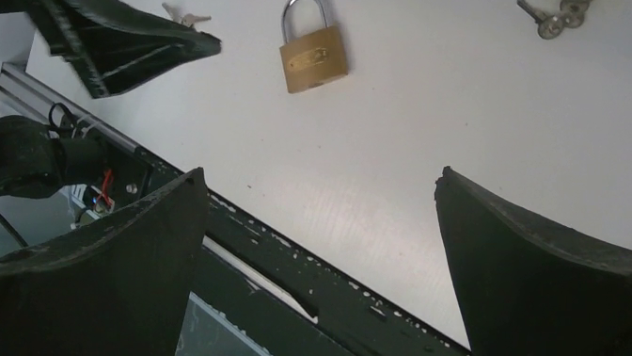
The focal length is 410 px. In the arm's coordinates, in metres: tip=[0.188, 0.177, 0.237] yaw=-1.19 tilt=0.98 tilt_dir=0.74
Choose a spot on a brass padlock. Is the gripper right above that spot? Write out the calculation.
Brass padlock: pixel (313, 54)
Spot straight below the gripper: (447, 150)
Gap right in the image ≈ -0.127 m
Gap up in the image ≈ 0.092 m
Image right, in the arm's axes = (cos(yaw), sin(yaw)) = (cos(-1.19), sin(-1.19)) = (0.372, -0.928)
Image up, in the arm's axes = (-sin(yaw), cos(yaw)) = (0.928, 0.372)
Move = gap right × image right + gap up × image up = -0.127 × (0.372, -0.928) + 0.092 × (0.928, 0.372) = (0.038, 0.152) m
Goal = tip + move = (0.188, 0.177) + (0.038, 0.152) = (0.226, 0.329) m
Distance to move = √(0.038² + 0.152²) = 0.157 m
Lined up (within 0.02 m)? 0.157 ≥ 0.02, so no
